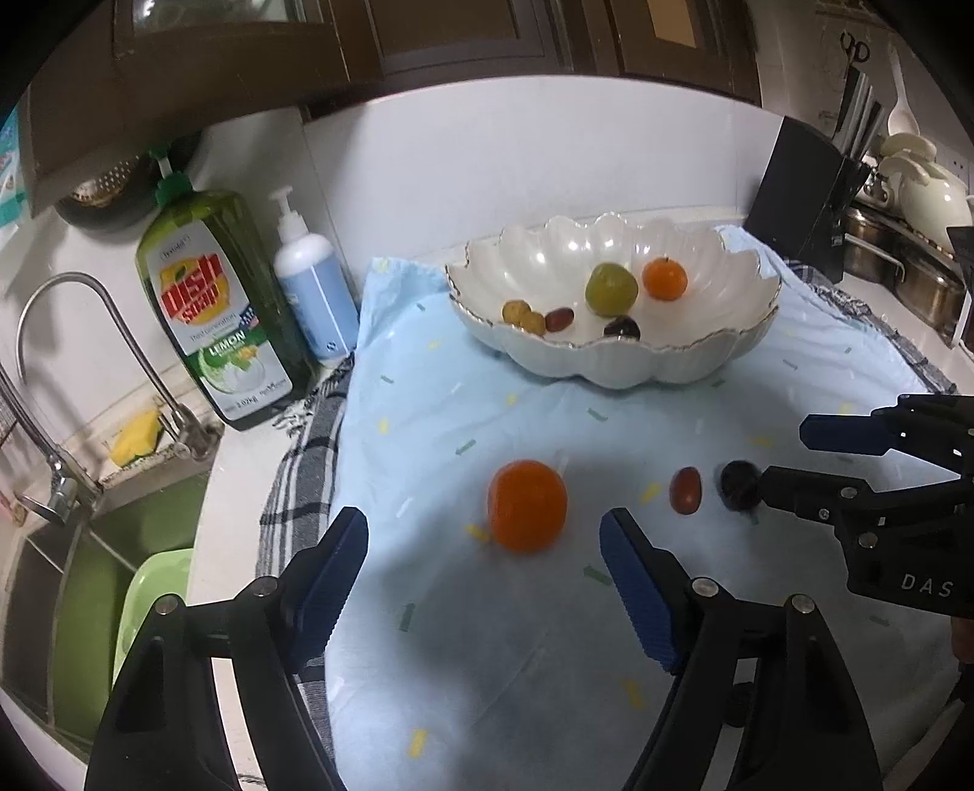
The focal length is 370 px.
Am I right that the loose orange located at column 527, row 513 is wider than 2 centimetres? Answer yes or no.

Yes

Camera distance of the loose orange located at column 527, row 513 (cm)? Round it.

Approximately 17 centimetres

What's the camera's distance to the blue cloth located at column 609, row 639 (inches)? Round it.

Approximately 6 inches

